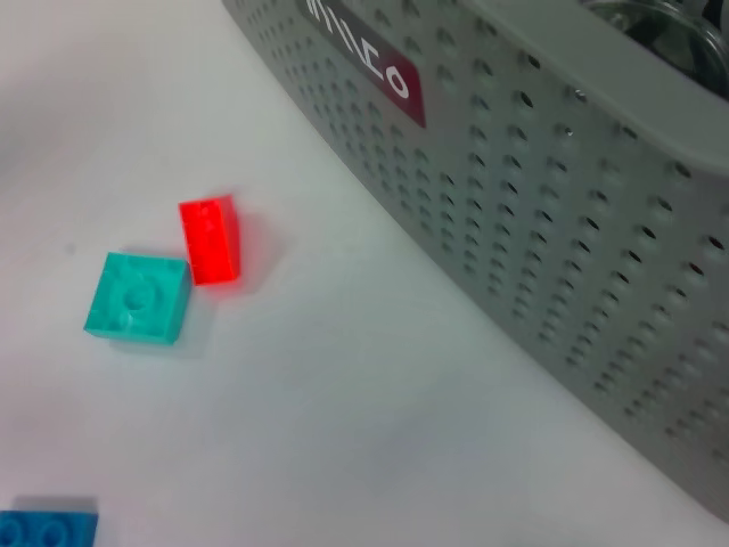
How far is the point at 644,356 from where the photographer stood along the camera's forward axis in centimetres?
15.8

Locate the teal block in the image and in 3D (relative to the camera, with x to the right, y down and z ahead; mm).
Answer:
[137, 298], at (-86, 7, 254)

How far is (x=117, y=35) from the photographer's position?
322 millimetres

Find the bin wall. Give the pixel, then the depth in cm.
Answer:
[547, 228], 15.0 cm

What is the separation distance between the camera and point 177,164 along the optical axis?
0.289 meters

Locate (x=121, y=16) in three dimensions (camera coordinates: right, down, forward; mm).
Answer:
(-117, -122, 326)

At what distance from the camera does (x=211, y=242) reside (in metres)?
0.254

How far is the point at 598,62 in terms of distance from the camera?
97mm

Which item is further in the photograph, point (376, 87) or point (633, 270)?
point (376, 87)

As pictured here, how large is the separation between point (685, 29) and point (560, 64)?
0.545ft

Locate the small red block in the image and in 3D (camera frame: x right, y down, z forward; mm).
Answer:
(211,239), at (-59, -14, 253)

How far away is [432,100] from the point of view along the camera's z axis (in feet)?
0.496

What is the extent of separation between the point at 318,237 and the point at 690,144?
189 millimetres

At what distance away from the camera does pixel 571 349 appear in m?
0.193

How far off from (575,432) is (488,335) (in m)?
0.043

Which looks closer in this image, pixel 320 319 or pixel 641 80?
pixel 641 80

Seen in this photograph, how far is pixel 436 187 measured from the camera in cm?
18.8

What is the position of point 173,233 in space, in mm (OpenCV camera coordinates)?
(-79, -18, 276)

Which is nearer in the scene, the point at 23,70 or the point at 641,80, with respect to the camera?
the point at 641,80

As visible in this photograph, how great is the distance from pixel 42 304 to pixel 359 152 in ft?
0.461
